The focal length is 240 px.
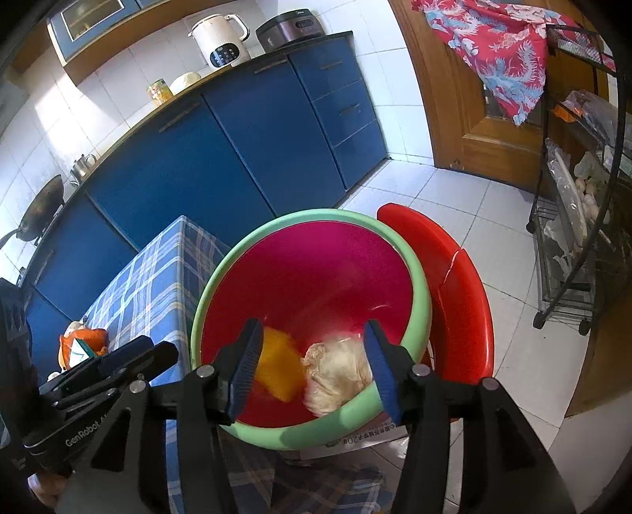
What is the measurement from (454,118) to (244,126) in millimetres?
860

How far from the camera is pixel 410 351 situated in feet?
0.434

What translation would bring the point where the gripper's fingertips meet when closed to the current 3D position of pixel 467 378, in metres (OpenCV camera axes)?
(0.137, 0.069, 0.040)

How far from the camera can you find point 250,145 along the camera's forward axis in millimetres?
755

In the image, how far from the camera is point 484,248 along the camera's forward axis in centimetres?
70.5

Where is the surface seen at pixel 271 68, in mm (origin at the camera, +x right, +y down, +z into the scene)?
(-157, -698, 663)

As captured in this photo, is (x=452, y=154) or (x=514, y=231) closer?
(x=514, y=231)

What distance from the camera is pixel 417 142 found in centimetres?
106.3

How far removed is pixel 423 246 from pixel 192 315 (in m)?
0.288

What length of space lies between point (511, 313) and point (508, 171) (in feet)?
2.143

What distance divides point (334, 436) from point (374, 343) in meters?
0.072

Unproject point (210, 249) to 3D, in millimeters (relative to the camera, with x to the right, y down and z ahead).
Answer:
(-212, -25, 463)

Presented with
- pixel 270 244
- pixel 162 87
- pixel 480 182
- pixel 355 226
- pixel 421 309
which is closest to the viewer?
pixel 421 309

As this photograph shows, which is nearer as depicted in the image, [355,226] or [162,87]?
[355,226]

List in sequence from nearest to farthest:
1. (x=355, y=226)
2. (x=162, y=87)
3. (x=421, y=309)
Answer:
(x=421, y=309)
(x=355, y=226)
(x=162, y=87)

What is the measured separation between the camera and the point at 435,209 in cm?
91.3

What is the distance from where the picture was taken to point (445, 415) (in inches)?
2.08

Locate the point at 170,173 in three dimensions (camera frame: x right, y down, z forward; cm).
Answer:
(-44.2, -27.1, 61.4)

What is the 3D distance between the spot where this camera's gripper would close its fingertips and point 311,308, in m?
0.238

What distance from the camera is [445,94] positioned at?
28.42 inches

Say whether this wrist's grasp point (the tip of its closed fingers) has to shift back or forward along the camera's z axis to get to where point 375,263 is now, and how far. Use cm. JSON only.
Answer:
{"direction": "forward", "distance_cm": 13.7}

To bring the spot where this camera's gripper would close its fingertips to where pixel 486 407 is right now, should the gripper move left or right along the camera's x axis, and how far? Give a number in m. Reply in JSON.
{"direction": "right", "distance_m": 0.054}

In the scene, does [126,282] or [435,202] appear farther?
[435,202]

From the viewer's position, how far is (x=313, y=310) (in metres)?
0.366

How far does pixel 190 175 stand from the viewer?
0.661 metres

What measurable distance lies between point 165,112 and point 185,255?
1.723ft

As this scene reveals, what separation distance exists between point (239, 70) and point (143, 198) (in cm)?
52.3
